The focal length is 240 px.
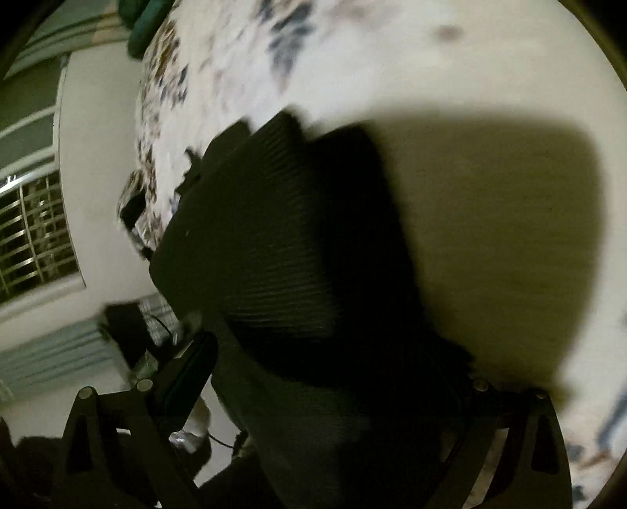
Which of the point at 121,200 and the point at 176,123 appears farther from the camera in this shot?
the point at 121,200

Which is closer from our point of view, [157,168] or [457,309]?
[457,309]

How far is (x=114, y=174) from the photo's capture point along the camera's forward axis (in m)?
0.776

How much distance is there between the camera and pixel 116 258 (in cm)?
87.0

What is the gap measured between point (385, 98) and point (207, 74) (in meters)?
0.184

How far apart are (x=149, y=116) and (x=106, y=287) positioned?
2.943 feet

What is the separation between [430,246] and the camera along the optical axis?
78mm

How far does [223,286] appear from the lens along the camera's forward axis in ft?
0.463

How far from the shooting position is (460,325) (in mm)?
77

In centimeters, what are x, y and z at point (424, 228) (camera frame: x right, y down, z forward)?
(4.0, -1.3, 7.8)

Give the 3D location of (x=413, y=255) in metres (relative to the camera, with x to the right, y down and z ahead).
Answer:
(0.038, -0.004, 0.085)

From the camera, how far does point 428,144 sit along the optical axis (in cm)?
6.6

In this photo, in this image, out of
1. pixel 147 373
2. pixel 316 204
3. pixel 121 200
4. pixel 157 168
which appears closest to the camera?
pixel 316 204

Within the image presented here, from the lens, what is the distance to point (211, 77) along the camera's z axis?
148 millimetres

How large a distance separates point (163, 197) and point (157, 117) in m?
0.157

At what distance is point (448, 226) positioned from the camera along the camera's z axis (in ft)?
0.234

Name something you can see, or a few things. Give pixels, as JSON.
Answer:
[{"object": "dark garment", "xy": [282, 243]}]
